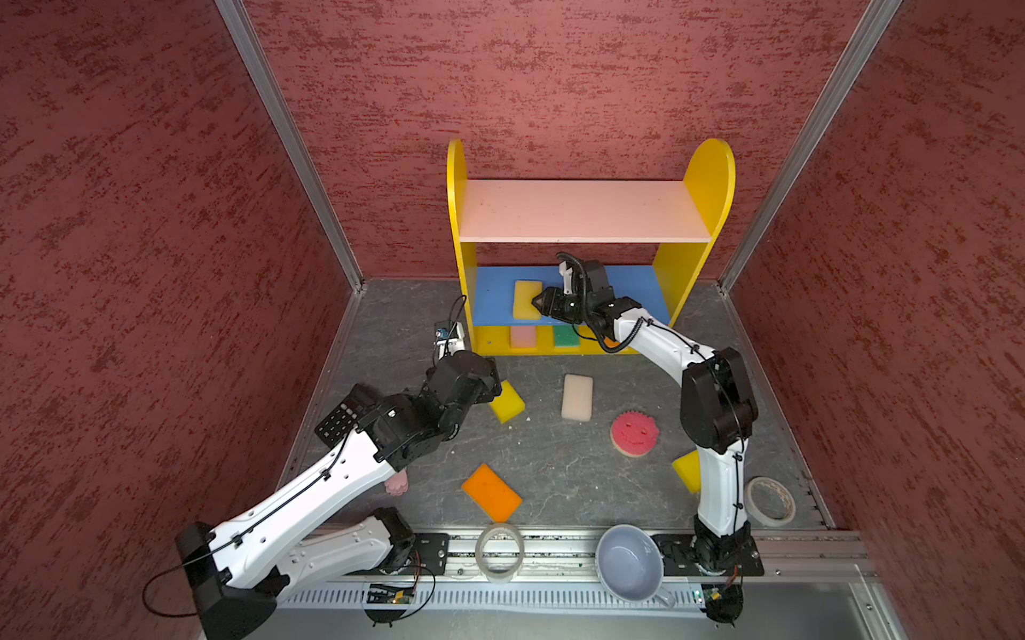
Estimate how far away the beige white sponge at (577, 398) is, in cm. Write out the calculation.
Edge pixels: (577, 374), (577, 421)
Real size: about 12.0 cm
Apparent size = 421 - 374 = 47 px
Focal length: about 390 px
Distance = focal length * real size / apparent size = 390 * 12.0 / 47 = 99.6 cm
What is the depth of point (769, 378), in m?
1.07
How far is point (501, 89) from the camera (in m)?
0.83
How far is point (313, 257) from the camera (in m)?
1.04
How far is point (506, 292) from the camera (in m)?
1.01
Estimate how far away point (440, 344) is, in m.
0.61
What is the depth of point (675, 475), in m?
0.85
